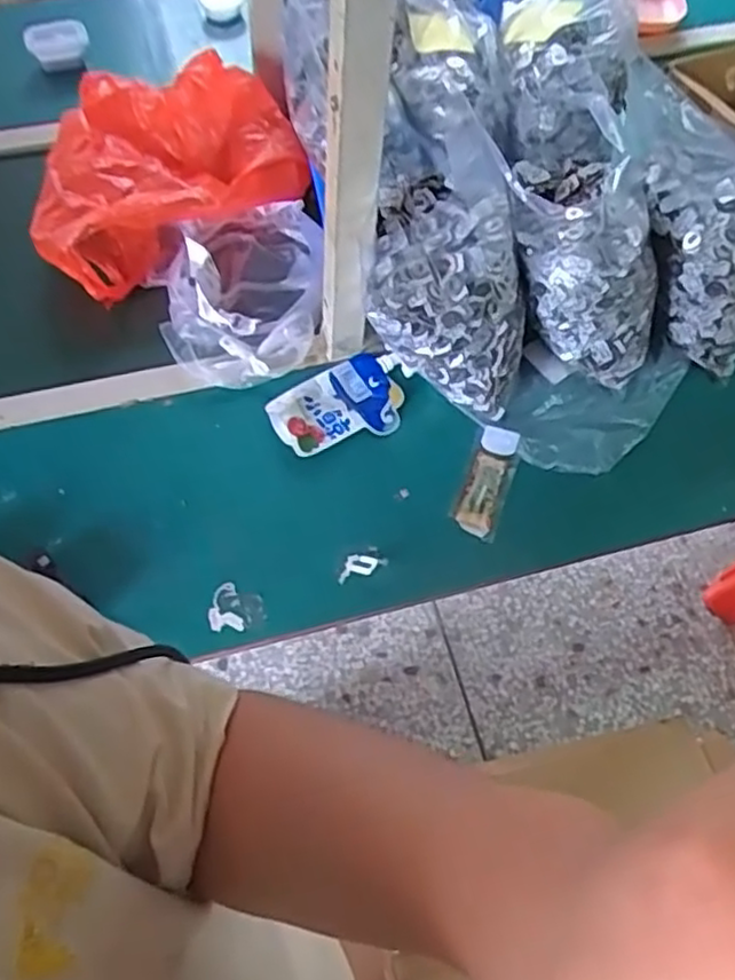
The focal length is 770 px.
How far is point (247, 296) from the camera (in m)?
0.864
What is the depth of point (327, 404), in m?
0.838
